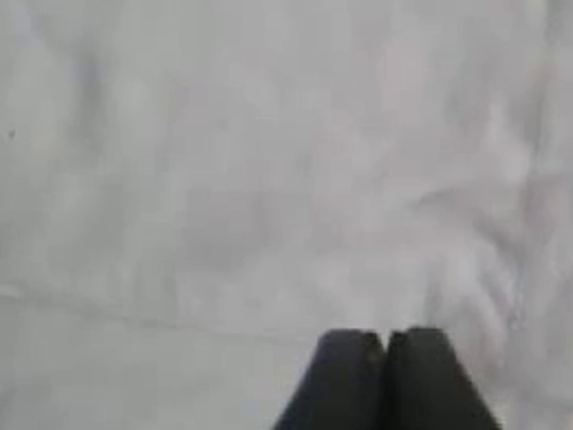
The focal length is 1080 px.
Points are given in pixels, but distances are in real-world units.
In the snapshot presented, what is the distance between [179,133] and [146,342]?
0.043m

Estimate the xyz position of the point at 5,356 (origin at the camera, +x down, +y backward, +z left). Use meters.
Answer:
(0.028, -0.230, 0.056)

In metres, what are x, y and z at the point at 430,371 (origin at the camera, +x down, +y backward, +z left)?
(0.015, -0.105, -0.014)

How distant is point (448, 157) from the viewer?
21.4cm

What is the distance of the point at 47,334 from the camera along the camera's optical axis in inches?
9.00

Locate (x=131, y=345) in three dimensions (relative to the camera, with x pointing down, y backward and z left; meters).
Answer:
(0.026, -0.226, 0.031)

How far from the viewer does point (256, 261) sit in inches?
8.70

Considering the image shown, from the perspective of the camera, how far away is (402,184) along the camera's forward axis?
216mm

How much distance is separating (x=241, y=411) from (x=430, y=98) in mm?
73

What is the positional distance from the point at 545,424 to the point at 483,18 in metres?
0.080

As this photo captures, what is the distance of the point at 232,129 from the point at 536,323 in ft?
0.236

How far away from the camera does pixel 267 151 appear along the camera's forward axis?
0.725 feet

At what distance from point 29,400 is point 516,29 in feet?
0.403

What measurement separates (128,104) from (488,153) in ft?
0.243

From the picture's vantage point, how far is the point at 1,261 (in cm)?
23.0

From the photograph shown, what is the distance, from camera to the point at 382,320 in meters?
0.216

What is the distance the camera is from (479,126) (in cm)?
21.3

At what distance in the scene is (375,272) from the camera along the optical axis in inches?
8.53
